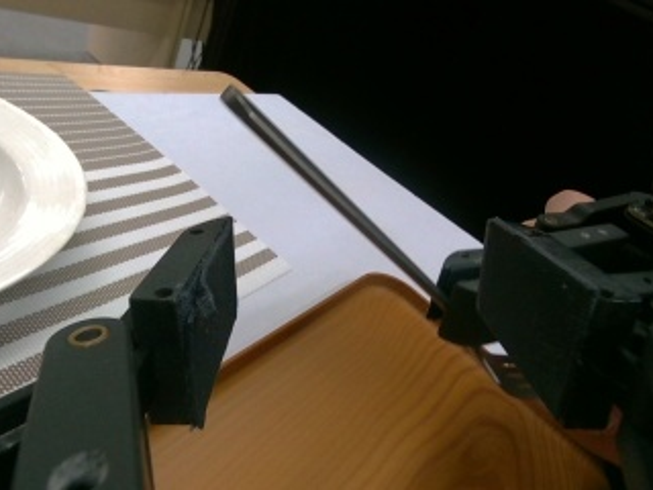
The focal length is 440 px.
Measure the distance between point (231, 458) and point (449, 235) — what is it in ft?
1.25

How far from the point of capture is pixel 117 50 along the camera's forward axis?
6.680 ft

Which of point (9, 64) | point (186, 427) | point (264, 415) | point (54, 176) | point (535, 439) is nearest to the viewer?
point (186, 427)

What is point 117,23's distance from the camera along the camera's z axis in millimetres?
1598

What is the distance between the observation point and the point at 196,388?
0.267 feet

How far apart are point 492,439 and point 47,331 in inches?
10.50

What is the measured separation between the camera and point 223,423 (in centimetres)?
21.3

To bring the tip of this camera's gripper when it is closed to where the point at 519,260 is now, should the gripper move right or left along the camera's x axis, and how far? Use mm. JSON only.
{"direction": "right", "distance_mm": 35}

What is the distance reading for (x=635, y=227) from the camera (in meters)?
0.18

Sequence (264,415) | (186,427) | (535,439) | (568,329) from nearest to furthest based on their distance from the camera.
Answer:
1. (568,329)
2. (186,427)
3. (264,415)
4. (535,439)

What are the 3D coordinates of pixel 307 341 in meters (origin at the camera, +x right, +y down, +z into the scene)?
(-0.013, 0.061, 0.279)

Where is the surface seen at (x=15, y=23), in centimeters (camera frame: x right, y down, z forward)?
(-149.8, -106.6, 207.1)

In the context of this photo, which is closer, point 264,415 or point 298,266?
point 264,415

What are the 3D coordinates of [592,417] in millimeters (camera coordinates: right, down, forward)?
(49, 32, 82)

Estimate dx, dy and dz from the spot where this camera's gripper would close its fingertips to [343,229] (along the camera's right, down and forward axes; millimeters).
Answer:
(9, -16, 308)

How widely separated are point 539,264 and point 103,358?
0.08 meters

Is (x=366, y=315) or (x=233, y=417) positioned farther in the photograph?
(x=366, y=315)

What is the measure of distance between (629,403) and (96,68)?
0.57 metres

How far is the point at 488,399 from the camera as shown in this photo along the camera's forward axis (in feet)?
1.03

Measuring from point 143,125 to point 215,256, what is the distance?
36.5 cm

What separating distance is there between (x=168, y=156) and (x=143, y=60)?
1.85 metres

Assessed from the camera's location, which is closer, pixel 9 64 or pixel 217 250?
pixel 217 250

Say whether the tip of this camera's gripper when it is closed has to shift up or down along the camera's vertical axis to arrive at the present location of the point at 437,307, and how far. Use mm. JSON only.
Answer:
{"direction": "down", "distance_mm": 18}

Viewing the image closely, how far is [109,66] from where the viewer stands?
0.51 m

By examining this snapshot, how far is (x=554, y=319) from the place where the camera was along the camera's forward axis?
86 mm

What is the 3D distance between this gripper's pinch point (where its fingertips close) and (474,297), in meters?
0.05

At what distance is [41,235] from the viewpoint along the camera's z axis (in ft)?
0.71
